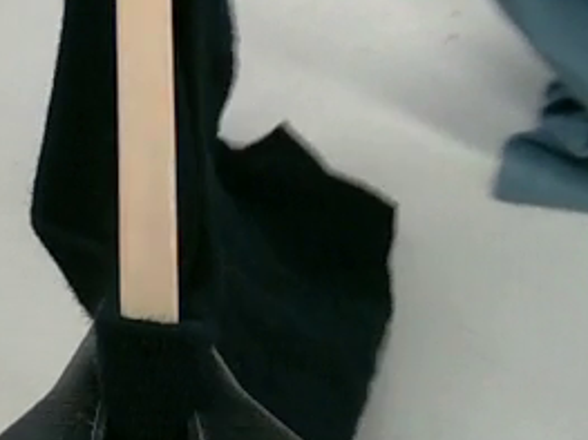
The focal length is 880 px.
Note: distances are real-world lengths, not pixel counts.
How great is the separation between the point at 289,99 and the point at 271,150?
0.097 metres

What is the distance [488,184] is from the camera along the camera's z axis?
651 millimetres

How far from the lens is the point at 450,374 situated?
577 mm

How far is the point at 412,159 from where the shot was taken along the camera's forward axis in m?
0.667

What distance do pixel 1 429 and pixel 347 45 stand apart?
1.327ft

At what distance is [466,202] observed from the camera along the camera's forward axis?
64.4 centimetres

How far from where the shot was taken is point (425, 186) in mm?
653

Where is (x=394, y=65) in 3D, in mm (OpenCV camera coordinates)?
(77, -123, 716)

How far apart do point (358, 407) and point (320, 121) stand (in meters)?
0.242

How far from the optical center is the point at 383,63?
0.719 m

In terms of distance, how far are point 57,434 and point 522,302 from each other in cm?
53.6

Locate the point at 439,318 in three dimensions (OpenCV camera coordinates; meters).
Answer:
(0.093, 0.064, 0.597)

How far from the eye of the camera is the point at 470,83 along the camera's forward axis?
700 millimetres

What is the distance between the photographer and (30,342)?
60.7 centimetres

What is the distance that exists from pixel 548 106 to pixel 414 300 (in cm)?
17.4

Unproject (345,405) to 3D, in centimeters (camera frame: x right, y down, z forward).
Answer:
(2.9, 11.0, 53.4)

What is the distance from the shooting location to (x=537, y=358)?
578 millimetres
